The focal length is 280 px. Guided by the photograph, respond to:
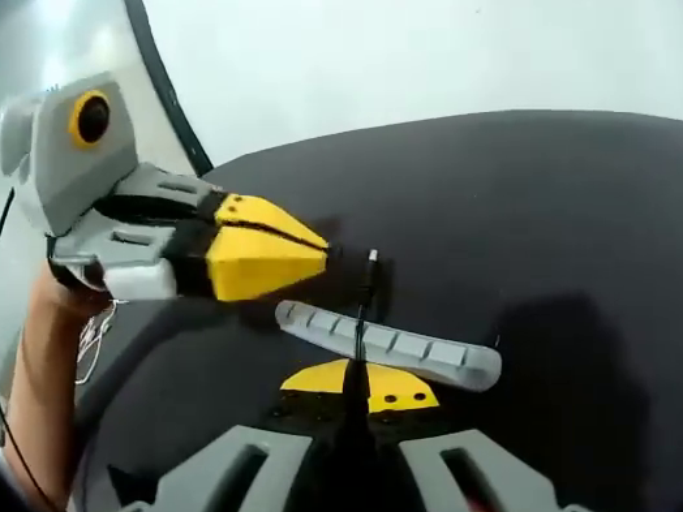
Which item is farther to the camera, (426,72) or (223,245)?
(426,72)

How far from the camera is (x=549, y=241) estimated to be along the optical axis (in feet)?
0.439

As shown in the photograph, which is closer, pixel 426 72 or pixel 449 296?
pixel 449 296

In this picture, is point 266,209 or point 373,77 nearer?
point 266,209

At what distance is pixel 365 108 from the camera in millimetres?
439

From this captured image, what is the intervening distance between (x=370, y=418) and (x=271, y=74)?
599 mm

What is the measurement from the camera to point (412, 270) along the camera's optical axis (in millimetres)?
165

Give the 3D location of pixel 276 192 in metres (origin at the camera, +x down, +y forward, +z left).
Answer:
(-0.086, 0.362, 0.089)

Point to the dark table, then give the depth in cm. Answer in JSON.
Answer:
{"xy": [598, 224], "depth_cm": 12.1}

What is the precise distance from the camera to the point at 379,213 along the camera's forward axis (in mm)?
228

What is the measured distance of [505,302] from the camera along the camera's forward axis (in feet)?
0.399

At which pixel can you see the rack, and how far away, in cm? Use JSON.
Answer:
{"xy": [387, 345], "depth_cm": 12.2}

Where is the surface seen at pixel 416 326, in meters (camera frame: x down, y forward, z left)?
(0.037, 0.135, -0.038)

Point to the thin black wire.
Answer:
(361, 315)

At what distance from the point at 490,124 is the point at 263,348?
36.1 cm

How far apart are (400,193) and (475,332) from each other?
0.155 metres

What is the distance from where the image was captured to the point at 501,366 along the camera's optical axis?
9.5cm

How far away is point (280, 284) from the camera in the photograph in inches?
4.64

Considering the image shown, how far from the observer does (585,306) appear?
0.095 metres

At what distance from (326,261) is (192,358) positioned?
0.138 m
